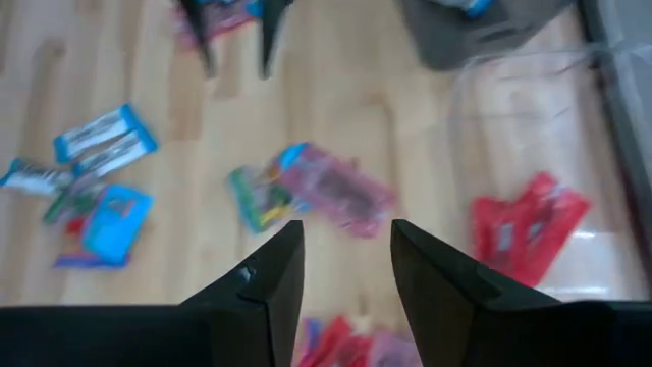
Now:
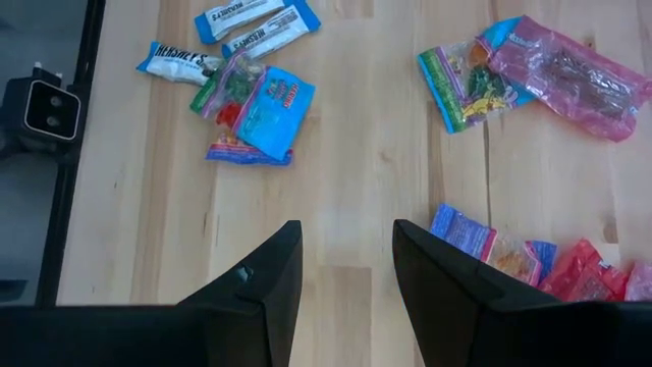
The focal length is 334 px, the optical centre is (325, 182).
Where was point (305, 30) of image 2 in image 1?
[144, 152]
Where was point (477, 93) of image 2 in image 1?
[274, 203]
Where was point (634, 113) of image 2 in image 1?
[381, 217]
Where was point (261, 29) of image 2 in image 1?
[107, 151]
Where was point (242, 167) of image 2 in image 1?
[89, 268]
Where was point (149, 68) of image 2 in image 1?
[8, 183]
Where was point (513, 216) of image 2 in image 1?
hidden
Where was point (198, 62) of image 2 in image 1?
[52, 179]
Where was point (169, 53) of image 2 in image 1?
[27, 171]
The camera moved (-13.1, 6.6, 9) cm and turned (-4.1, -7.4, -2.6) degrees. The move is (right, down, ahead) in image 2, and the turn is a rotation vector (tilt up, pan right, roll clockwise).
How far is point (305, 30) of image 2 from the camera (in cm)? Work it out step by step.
In image 1: (144, 152)
Lens distortion: small
With the camera's turn undone = (144, 152) rotated by (4.1, 7.4, 2.6) degrees = (197, 123)
Parallax in x = 197 - 305 = -108 px
Pixels from centre = 197 - 325 = -128 px
Depth = (focal length · move right - pixels from centre · move ahead) / parallax = (334 · (-13.1) - (-128) · 9) / (-108) = (-4375.4 - (-1152)) / (-108) = -3223.4 / (-108) = 29.8 cm
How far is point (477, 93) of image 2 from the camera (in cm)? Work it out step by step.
In image 1: (274, 203)
Lens distortion: small
With the camera's turn undone = (274, 203) rotated by (4.1, 7.4, 2.6) degrees = (317, 178)
Parallax in x = 317 - 477 = -160 px
Pixels from centre = 317 - 325 = -8 px
Depth = (focal length · move right - pixels from centre · move ahead) / parallax = (334 · (-13.1) - (-8) · 9) / (-160) = (-4375.4 - (-72)) / (-160) = -4303.4 / (-160) = 26.9 cm
